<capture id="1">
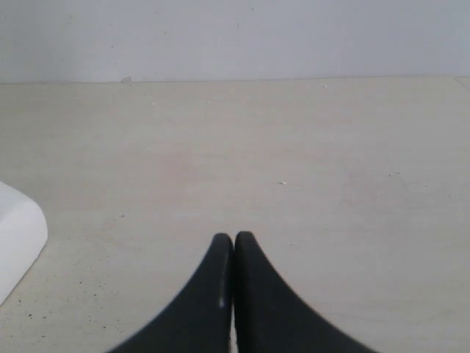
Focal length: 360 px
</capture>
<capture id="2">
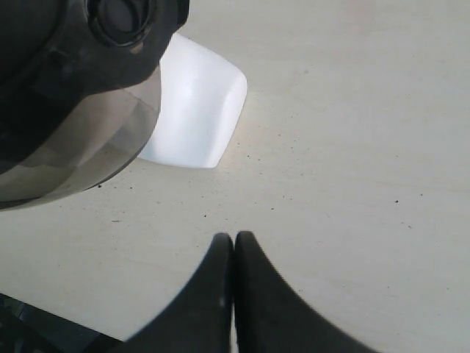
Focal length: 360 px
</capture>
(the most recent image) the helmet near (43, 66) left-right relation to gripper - left
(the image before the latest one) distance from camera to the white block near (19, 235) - 315 mm
